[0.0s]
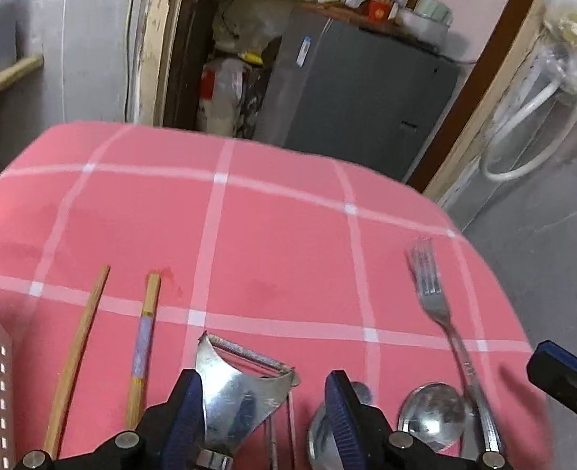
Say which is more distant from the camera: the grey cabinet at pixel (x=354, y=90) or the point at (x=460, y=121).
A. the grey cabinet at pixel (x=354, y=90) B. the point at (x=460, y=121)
A.
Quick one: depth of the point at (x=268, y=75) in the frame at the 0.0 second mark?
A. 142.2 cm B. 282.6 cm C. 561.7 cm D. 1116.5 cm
A.
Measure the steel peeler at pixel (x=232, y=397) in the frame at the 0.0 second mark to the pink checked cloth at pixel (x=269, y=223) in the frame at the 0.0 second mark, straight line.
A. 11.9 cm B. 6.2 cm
A.
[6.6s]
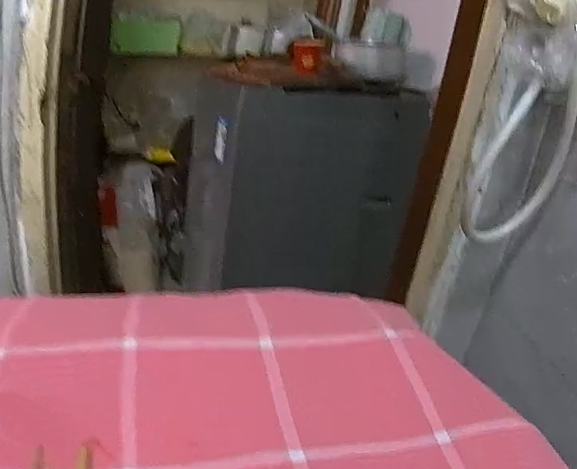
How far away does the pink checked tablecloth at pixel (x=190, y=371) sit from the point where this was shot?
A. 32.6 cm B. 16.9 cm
A.
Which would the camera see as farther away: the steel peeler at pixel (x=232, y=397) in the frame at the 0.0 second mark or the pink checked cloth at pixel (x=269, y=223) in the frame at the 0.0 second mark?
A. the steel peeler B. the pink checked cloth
B.
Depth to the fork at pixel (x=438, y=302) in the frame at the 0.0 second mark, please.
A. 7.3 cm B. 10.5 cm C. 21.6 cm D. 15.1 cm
C.
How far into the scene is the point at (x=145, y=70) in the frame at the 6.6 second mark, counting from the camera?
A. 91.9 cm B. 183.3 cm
B.
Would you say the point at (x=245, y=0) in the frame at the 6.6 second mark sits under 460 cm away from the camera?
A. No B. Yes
B.
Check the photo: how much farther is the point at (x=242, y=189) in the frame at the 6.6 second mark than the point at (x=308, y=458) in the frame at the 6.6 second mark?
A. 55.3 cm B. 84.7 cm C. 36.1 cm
B.
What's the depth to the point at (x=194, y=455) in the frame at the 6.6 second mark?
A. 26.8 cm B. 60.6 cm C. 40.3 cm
A.
